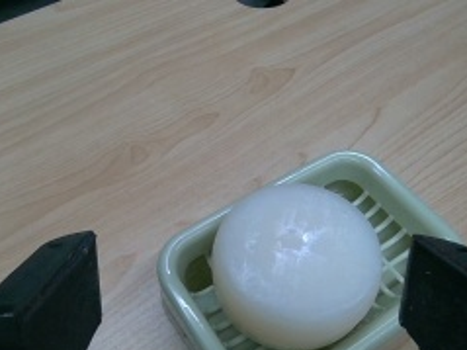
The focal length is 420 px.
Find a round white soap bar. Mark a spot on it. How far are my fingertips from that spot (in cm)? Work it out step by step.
Where the fingertips would meet: at (247, 259), depth ~ 11.2 cm
Round white soap bar: at (296, 253), depth ~ 15.6 cm
Forward = object depth - fingertip depth = 15.6 - 11.2 = 4.4 cm
Right of the fingertips ~ 2.2 cm
Down from the fingertips ~ 0.0 cm
Straight-line distance = sqrt(forward**2 + right**2 + down**2) = sqrt(4.4**2 + 2.2**2 + 0.0**2) = 4.9 cm
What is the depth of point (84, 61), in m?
0.297
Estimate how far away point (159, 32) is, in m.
0.313
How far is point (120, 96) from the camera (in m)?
0.279
